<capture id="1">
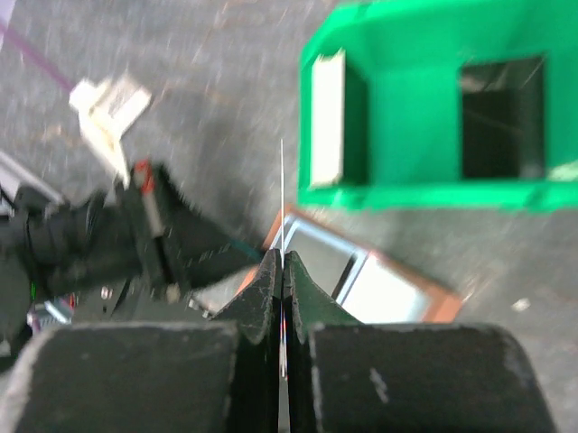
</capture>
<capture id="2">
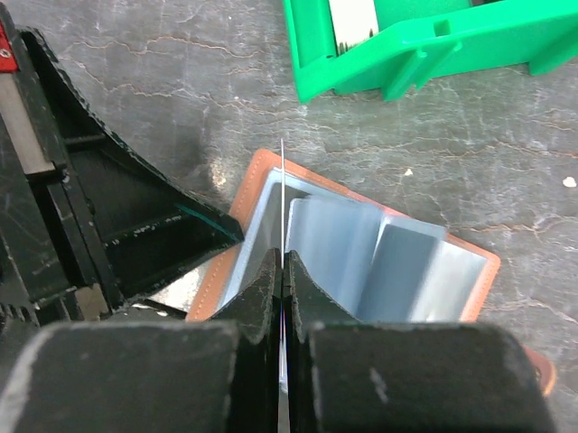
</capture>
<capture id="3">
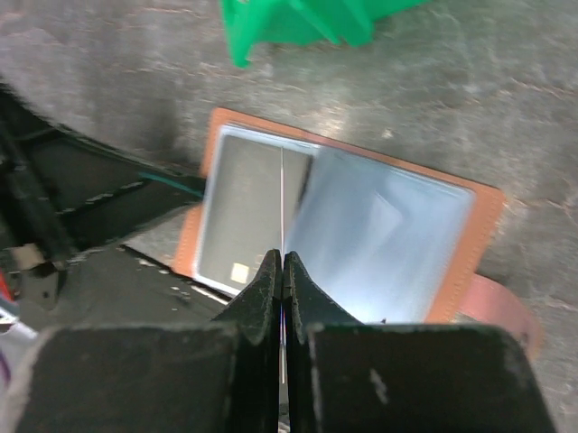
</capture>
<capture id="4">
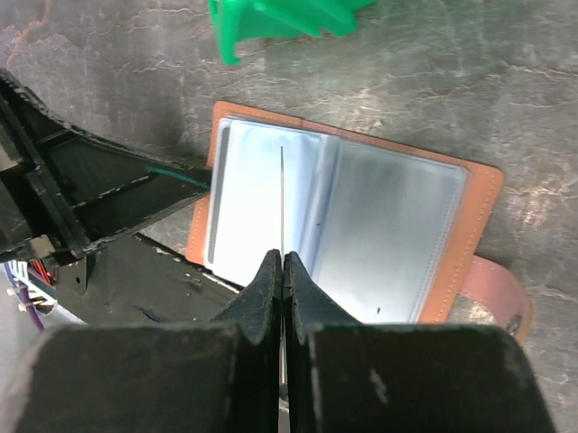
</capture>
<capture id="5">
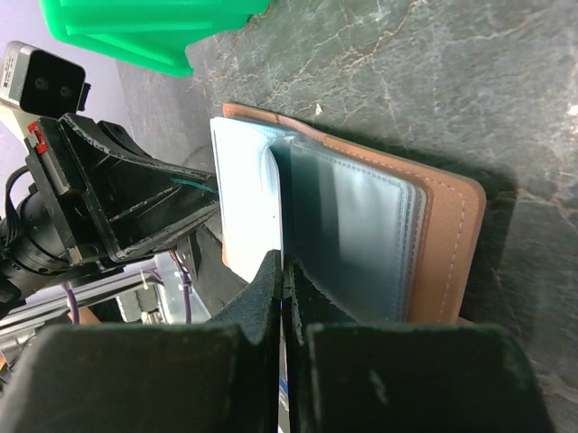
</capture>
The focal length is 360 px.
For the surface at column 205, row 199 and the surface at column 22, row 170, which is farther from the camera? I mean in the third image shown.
the surface at column 205, row 199
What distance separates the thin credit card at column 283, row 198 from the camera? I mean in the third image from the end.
19.6cm
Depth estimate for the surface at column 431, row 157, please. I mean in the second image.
21.5cm
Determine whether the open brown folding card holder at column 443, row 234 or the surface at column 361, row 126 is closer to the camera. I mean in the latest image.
the open brown folding card holder at column 443, row 234
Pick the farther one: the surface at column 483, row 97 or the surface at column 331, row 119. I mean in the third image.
the surface at column 331, row 119
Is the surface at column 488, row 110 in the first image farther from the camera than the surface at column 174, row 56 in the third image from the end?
yes
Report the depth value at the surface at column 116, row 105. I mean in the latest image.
62.0cm
